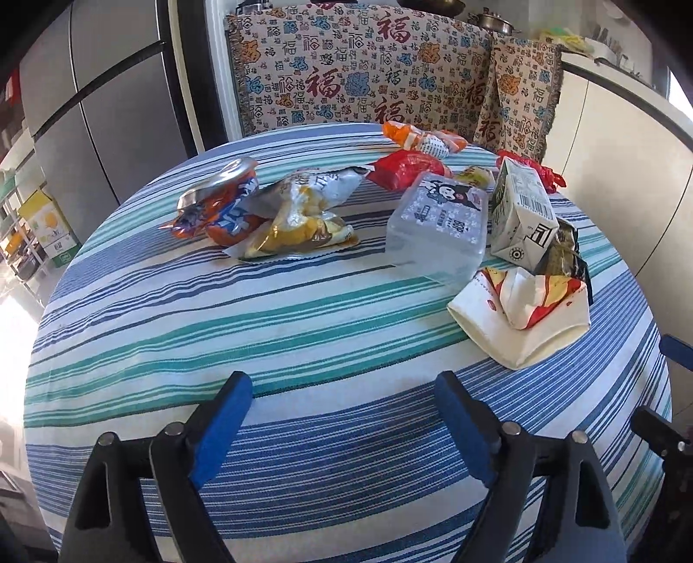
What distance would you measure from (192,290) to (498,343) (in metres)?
0.184

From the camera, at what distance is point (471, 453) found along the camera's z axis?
6.9 cm

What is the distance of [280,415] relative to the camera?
108 mm

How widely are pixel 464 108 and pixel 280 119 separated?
716 millimetres

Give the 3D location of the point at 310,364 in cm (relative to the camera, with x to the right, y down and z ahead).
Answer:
(-1.5, 3.1, 12.4)

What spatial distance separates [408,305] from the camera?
0.147m

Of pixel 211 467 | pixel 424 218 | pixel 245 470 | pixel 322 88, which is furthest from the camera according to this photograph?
pixel 322 88

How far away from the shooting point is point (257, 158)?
28.1cm

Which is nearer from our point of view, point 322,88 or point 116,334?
point 116,334

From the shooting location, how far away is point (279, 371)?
12.1 cm

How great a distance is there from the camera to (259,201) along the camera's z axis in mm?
152

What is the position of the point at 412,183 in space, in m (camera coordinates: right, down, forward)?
(0.051, -0.083, 0.174)

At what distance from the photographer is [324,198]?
144mm

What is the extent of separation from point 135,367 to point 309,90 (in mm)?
940

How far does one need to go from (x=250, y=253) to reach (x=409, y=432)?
134mm

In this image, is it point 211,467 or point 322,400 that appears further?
point 322,400

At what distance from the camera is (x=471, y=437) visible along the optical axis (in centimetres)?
7.2

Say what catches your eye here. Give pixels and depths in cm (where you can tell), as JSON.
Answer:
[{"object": "white wrapper", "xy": [516, 321], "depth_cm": 12.8}, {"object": "clear box", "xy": [438, 234]}, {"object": "yellow bag", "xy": [299, 217], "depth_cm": 14.1}, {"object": "squashed can", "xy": [217, 204], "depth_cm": 13.8}, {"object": "round bench", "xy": [303, 433], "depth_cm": 10.3}, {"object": "milk carton", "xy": [522, 212], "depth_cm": 13.6}]
